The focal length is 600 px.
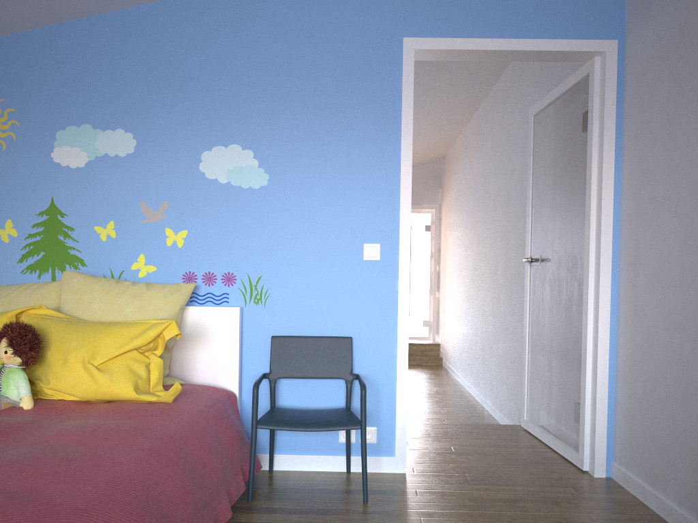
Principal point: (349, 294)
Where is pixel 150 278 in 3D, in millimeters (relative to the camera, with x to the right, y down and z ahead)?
(-978, -78, 2982)

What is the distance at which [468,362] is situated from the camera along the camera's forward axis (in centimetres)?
686

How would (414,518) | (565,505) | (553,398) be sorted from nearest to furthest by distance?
1. (414,518)
2. (565,505)
3. (553,398)

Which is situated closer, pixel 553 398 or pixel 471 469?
pixel 471 469

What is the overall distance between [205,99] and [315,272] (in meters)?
1.00

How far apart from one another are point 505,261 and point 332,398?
2.77m

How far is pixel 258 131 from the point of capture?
116 inches

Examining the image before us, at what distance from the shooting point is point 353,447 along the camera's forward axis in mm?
2985

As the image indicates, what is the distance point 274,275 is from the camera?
297cm

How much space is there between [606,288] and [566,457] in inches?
37.9

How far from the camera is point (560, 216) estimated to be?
11.1 feet

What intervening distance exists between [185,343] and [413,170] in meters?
7.11

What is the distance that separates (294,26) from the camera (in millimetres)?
2940

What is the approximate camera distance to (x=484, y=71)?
525 centimetres

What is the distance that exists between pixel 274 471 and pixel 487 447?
127cm

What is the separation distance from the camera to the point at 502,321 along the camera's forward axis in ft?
17.3

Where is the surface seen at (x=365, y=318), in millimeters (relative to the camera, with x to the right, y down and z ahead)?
(79, 117, 2970)

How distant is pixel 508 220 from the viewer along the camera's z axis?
515 cm

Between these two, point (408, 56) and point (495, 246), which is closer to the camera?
point (408, 56)

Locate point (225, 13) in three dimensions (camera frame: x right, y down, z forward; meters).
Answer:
(-0.60, -1.37, 2.94)

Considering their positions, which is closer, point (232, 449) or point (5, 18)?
point (232, 449)

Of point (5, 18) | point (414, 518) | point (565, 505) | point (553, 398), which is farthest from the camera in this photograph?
point (553, 398)

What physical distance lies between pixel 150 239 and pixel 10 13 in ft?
3.92
